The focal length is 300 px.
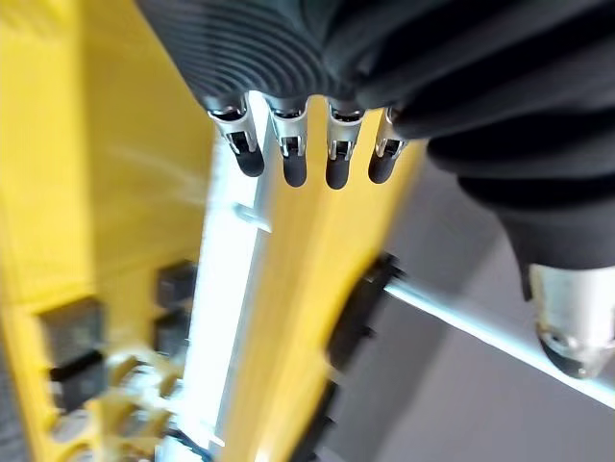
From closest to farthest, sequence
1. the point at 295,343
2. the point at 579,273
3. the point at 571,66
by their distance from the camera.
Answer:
the point at 571,66 → the point at 579,273 → the point at 295,343

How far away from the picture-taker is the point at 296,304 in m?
0.260

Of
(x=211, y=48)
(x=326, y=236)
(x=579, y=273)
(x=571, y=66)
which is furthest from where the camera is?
(x=326, y=236)

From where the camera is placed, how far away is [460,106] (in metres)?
0.057

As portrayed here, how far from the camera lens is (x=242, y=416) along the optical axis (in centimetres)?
33.8

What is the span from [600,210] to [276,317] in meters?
0.232

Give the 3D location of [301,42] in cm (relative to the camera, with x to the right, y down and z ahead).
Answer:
(-0.3, -4.2, 6.2)

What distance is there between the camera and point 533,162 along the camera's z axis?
0.201 ft

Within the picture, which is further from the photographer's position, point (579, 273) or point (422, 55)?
point (579, 273)

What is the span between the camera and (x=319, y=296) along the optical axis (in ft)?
0.970

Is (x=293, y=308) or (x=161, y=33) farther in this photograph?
(x=293, y=308)

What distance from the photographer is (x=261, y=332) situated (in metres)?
0.280

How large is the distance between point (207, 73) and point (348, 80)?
0.123ft

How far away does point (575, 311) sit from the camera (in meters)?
0.168

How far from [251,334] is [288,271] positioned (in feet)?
0.276

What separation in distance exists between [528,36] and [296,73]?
4.8 centimetres

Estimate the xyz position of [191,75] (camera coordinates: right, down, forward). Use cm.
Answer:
(-3.2, -4.6, 8.0)

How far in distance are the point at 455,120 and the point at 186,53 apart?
6.2cm

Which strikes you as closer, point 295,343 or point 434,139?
point 434,139

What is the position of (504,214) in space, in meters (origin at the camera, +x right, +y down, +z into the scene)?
(0.066, -0.012, 0.105)

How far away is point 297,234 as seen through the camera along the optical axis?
0.763 feet

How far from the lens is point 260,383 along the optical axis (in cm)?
30.6

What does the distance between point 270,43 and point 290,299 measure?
213 mm
